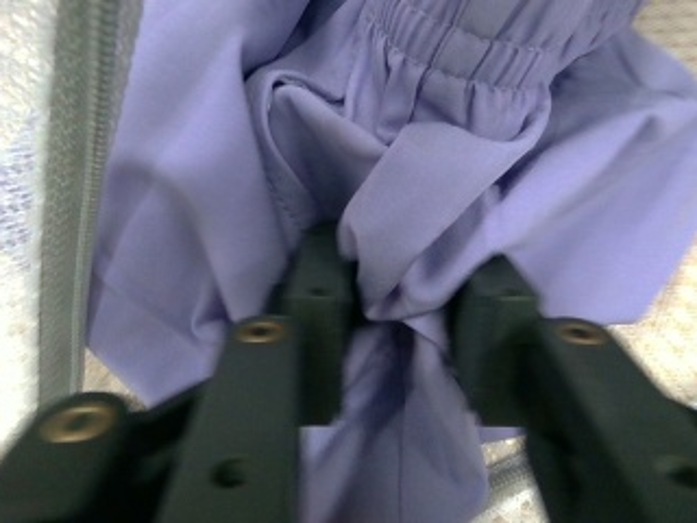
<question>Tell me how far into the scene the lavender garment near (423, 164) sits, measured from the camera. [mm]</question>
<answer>73</answer>
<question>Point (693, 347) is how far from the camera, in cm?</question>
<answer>12</answer>
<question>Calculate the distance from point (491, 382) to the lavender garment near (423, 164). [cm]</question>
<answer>3</answer>
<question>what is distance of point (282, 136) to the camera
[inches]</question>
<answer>3</answer>
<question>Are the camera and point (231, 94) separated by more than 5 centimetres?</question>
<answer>yep</answer>
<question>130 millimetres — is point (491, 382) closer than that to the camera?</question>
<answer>yep</answer>
